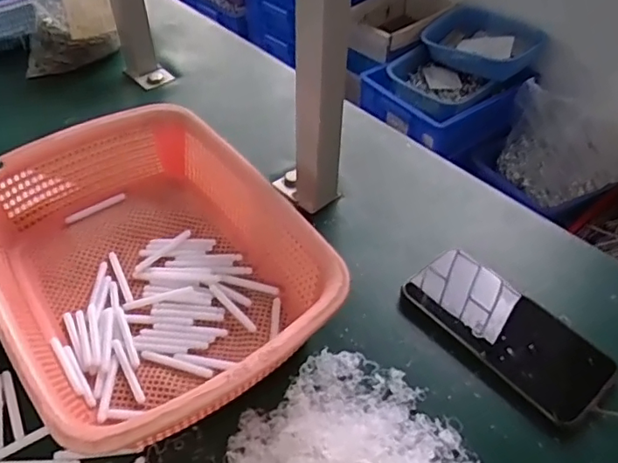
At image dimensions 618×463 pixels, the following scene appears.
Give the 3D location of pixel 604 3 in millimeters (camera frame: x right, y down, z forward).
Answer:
(625, -481, 1187)

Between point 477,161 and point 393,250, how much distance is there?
3.157ft

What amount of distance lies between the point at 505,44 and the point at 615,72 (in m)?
0.27

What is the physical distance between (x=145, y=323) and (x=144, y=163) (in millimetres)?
177

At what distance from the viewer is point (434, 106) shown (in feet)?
4.30

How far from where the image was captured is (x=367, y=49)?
1.45m

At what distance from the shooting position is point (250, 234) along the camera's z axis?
0.49 metres

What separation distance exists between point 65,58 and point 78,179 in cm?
22.5

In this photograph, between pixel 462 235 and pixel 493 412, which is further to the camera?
pixel 462 235

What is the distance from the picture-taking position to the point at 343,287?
387 mm

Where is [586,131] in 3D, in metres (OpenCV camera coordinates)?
(0.590, -0.213, 1.195)

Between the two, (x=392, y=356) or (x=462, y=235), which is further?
(x=462, y=235)

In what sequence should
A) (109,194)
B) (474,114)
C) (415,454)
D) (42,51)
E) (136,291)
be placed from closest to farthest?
(415,454)
(136,291)
(109,194)
(42,51)
(474,114)

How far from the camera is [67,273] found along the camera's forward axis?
0.49 metres

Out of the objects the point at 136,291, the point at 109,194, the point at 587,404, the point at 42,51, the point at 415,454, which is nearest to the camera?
the point at 415,454

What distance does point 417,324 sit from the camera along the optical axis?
45.2 centimetres

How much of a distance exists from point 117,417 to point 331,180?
0.27m

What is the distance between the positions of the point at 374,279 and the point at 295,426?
0.16 metres

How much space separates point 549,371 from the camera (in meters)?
0.42

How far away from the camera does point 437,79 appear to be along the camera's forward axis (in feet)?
4.66

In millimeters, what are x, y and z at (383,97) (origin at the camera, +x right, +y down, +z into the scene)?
(187, -337, 1412)

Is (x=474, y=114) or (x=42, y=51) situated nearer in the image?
(x=42, y=51)

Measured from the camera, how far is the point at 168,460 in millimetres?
380
